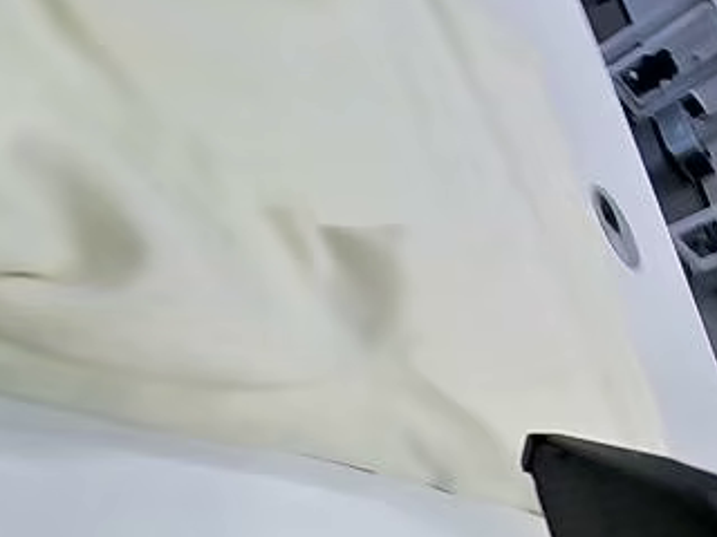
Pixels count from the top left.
### Pixel (390, 173) — depth?
285 millimeters

### Would you say pixel (184, 457) lies more than 80 millimeters from where the camera is?
yep

### Which has the lower depth value, pixel (440, 242) or pixel (234, 439)?
pixel (234, 439)

### What's the z-distance of pixel (422, 350) from the camera?
239 millimeters

### Which is nearer to the camera, would you say: pixel (196, 522) or pixel (429, 175)?
pixel (196, 522)

### Compute the norm of the vector from pixel (234, 439) to pixel (440, 242).
145 millimeters

### Say how far pixel (184, 457) is from pixel (422, 350).
107 millimeters

